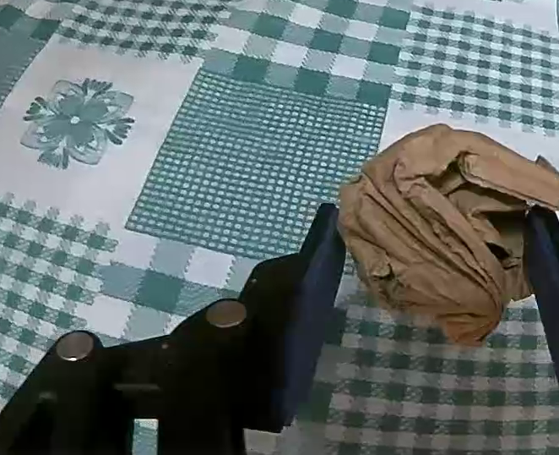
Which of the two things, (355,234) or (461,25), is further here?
(461,25)

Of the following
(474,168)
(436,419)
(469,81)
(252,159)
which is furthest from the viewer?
(469,81)

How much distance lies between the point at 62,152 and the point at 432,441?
0.534ft

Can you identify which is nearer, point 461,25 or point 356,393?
point 356,393

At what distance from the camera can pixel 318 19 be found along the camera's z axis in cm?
22.7

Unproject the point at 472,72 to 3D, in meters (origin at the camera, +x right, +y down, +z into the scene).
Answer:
(0.086, -0.069, 0.216)

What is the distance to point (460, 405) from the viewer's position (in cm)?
15.1

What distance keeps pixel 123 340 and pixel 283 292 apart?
91 mm

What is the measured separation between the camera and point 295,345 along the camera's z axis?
3.27 inches

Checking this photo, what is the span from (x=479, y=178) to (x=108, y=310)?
12.3 cm

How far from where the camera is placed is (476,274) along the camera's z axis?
0.342 ft

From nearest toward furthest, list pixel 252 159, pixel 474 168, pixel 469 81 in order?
1. pixel 474 168
2. pixel 252 159
3. pixel 469 81

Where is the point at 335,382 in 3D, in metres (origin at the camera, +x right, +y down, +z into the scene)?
(0.014, 0.048, 0.156)

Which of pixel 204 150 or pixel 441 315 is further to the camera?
pixel 204 150

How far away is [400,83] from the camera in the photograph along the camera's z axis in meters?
0.212

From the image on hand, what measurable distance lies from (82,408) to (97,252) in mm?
112

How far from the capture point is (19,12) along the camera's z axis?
0.226 metres

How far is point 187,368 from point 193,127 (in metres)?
0.138

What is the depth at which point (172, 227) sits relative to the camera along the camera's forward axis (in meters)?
0.179

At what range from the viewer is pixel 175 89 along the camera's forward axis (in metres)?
0.206

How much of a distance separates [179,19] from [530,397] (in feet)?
0.684

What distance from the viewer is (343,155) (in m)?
0.194

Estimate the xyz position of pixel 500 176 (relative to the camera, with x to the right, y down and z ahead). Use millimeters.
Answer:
(46, -10, 103)
